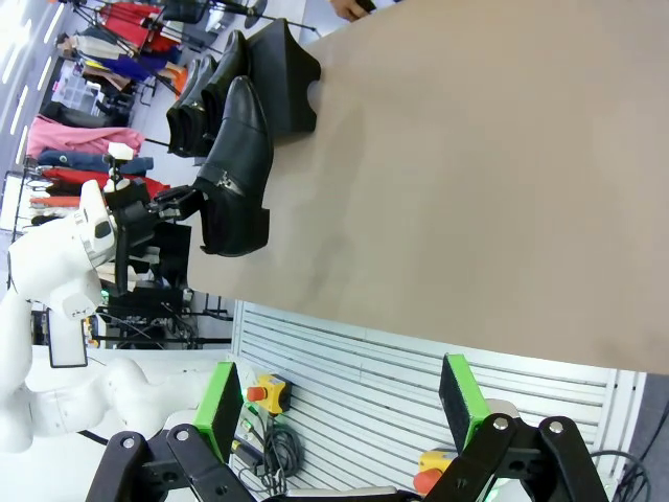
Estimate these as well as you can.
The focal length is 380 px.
Q: How far is the held shoe at pixel (235, 179) from where the picture was taken? Reply in plain English.
A: About 52.5cm from the camera.
Q: How far is the spot at (453, 74) from me, looking through this camera? Reply in plain English.
A: Maybe 51.6cm.
Q: Given the spot at (617, 28) and the stand at pixel (284, 63), return the one farther from the camera. Reply in plain English.
A: The stand at pixel (284, 63), I'd say.
Q: Is the spot at (121, 117) or the spot at (247, 288) the nearer one? Reply in plain English.
A: It looks like the spot at (247, 288) is nearer.
Q: the depth at the spot at (214, 128)? Reply in plain English.
A: The spot at (214, 128) sits about 80.4cm away.
